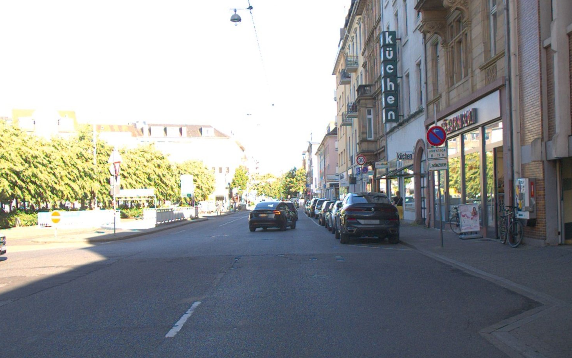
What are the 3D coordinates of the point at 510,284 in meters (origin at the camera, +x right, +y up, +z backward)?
(3.88, -1.75, -10.82)

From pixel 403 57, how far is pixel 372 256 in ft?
66.7

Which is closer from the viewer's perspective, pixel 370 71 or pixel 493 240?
pixel 493 240

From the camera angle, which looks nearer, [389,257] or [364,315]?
[364,315]

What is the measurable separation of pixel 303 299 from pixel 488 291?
3008mm

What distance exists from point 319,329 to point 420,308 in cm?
198

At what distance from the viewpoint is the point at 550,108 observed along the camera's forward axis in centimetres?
1552

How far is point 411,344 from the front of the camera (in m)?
6.67

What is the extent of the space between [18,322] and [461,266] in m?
9.12

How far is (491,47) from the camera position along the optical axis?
20471 millimetres

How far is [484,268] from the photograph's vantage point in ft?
43.0

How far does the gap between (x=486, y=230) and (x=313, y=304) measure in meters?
13.2

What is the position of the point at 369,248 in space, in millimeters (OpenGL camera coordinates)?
(2523, -2014, -19072)

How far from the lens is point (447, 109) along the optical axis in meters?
24.7

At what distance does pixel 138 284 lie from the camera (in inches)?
468

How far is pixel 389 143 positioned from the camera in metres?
39.8

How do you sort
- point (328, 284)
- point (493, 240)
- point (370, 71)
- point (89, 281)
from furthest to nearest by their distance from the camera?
point (370, 71) > point (493, 240) > point (89, 281) > point (328, 284)

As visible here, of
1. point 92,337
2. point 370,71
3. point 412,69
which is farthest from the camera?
point 370,71

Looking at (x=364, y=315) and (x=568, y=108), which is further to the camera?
(x=568, y=108)

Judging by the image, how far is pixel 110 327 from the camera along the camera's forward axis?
25.4ft

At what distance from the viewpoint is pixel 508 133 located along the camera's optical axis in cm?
1844

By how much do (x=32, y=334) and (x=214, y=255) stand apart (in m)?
10.0

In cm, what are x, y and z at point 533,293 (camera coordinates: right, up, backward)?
(393, -173, -992)
